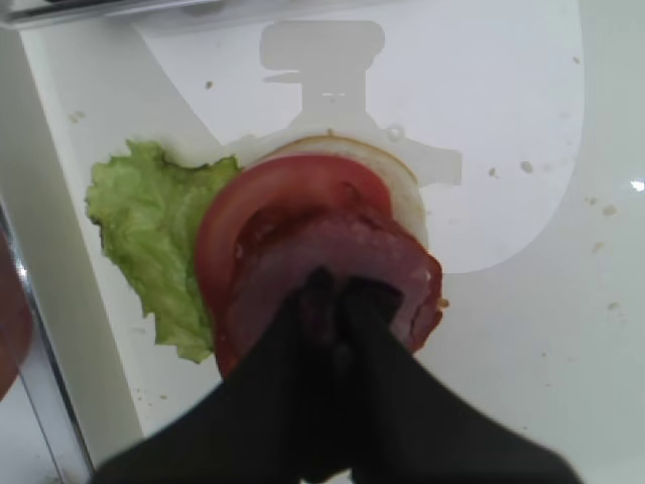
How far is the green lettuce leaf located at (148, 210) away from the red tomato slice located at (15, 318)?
0.056 meters
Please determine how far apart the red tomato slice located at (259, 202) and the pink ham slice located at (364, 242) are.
0.032 meters
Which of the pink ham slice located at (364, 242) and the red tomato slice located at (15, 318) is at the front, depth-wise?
the pink ham slice
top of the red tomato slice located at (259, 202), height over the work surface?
0.036 meters
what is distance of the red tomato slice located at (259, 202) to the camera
0.140 meters
